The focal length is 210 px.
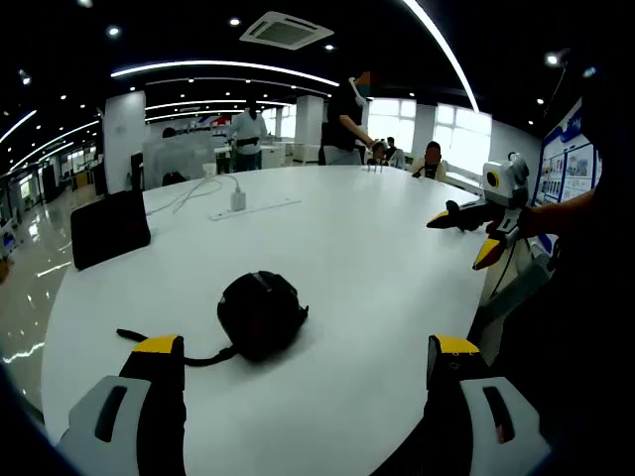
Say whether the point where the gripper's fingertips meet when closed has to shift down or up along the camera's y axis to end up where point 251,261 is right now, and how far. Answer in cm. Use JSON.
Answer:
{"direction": "up", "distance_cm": 2.5}

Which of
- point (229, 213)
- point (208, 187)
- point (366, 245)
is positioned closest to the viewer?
point (366, 245)

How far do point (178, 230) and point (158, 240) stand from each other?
0.062 m

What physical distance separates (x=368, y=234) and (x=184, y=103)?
6.987 metres

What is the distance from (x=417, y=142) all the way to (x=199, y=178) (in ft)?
17.786

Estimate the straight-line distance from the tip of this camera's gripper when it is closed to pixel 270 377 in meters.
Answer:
0.120

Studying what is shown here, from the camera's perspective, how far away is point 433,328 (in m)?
0.248

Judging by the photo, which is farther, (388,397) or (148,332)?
(148,332)

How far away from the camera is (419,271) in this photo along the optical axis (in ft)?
1.225

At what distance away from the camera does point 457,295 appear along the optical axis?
1.019 ft

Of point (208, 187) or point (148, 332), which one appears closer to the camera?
point (148, 332)

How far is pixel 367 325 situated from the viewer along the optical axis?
10.17 inches

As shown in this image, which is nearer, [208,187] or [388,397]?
[388,397]

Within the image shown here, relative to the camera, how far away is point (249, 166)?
275.0 cm

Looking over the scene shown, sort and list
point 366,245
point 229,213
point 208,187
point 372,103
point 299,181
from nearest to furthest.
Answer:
1. point 366,245
2. point 229,213
3. point 208,187
4. point 299,181
5. point 372,103

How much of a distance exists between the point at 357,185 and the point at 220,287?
0.823 m

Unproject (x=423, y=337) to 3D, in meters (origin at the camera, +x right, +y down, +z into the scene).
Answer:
(0.150, 0.129, 0.236)

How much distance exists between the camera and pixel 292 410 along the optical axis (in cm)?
15.6

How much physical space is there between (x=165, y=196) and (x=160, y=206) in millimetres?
138

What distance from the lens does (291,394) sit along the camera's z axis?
0.171 m

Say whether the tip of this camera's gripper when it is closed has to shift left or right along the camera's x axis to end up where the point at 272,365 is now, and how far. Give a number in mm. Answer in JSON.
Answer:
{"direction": "left", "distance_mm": 47}

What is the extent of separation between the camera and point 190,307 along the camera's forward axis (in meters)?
0.253

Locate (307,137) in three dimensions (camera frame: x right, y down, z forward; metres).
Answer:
(-0.154, -3.163, 5.779)

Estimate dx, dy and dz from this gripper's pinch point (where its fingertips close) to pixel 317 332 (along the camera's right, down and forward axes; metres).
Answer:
(0.004, 0.054, 0.130)

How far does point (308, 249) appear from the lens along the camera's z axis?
419mm

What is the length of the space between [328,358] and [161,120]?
7.521m

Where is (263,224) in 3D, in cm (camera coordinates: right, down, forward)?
(-12.0, -4.4, 50.7)
